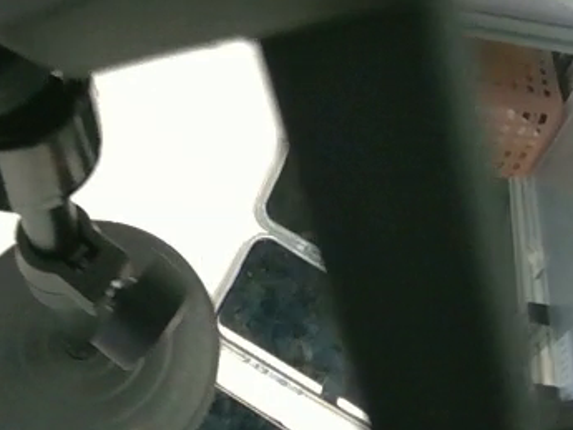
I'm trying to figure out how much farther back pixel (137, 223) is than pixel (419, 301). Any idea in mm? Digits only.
364

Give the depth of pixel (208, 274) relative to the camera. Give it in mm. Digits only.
426

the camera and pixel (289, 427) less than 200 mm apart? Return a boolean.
False

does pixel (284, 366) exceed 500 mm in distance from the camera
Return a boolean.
False

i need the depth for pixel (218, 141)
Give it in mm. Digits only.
455

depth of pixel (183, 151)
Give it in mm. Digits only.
444

